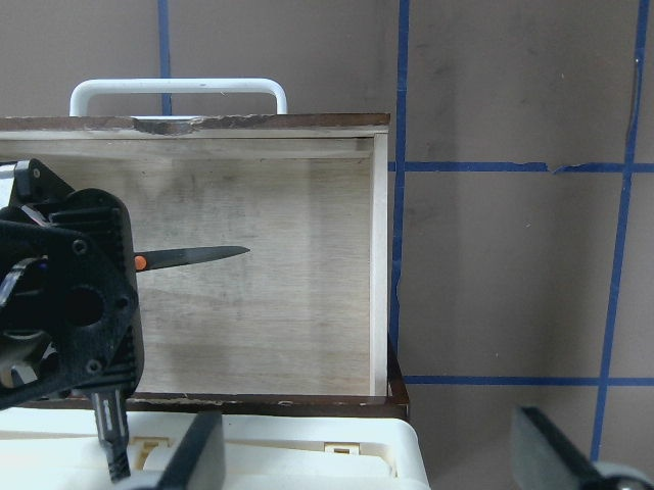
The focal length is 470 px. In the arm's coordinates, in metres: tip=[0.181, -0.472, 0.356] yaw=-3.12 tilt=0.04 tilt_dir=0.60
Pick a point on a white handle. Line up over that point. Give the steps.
White handle: at (87, 89)
Going straight down, the gripper lands at: (353, 282)
Error right in the image ≈ -0.205 m
Error up in the image ≈ 0.157 m
Image right, in the arm's axes = (cos(yaw), sin(yaw)) = (cos(-3.12), sin(-3.12)) = (-1.000, -0.022)
Image up, in the arm's axes = (-sin(yaw), cos(yaw)) = (0.022, -1.000)
Move = error right × image right + error up × image up = -0.205 × (-1.000, -0.022) + 0.157 × (0.022, -1.000) = (0.208, -0.152) m
Target = tip + move = (0.181, -0.472) + (0.208, -0.152) = (0.389, -0.624) m
Distance to move = √(0.208² + (-0.152)²) = 0.258 m
Lined up already (within 0.02 m)? 0.258 ≥ 0.02, so no
